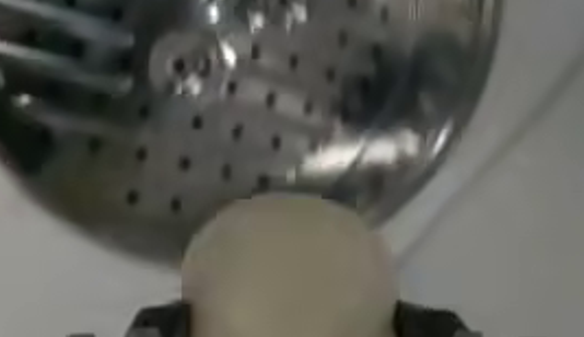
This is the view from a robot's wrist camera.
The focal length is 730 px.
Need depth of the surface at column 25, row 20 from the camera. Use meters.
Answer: 0.348 meters
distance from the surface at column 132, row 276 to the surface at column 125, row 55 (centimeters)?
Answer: 21.0 centimeters
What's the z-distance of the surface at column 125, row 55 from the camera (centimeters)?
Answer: 37.4 centimeters
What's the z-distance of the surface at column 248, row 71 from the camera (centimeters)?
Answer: 40.3 centimeters
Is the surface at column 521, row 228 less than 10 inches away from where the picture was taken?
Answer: no
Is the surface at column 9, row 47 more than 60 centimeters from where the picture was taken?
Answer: no
